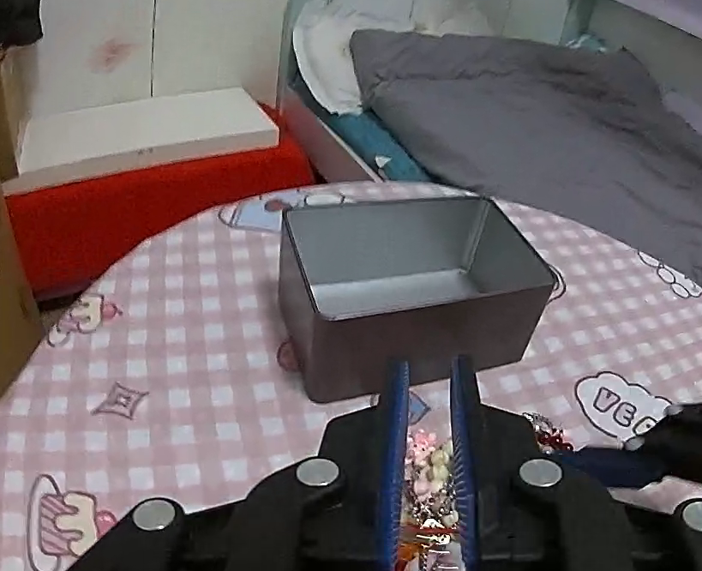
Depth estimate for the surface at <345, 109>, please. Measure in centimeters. 123.6 centimeters
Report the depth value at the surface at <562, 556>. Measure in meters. 0.061 meters
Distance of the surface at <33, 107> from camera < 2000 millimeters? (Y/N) Y
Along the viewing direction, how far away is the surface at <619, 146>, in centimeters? 109.6 centimeters
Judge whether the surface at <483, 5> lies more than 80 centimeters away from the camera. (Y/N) Y
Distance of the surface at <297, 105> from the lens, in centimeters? 137.4 centimeters
